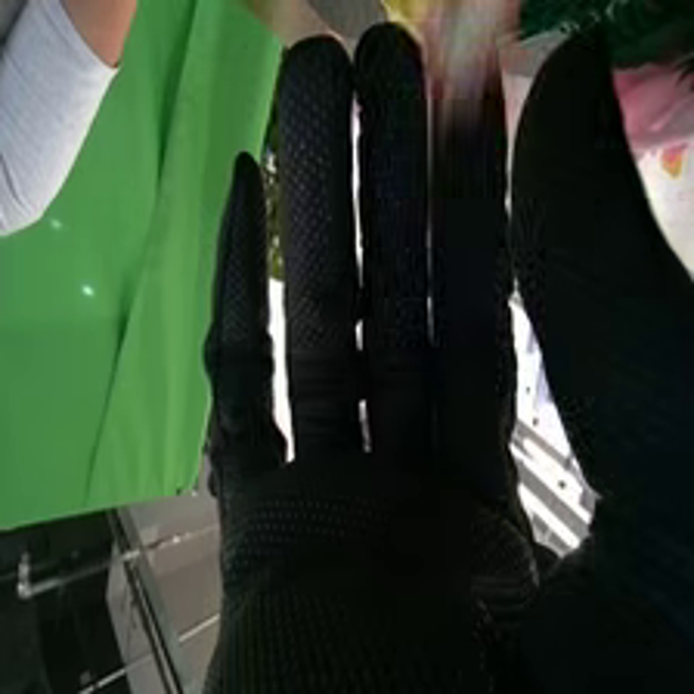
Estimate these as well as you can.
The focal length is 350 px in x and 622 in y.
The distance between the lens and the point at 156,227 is 1.129 m.
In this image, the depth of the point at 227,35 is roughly 1.206 m.
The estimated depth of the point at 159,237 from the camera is 1.139 m.
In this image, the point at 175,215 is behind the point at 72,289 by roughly 0.173 m.
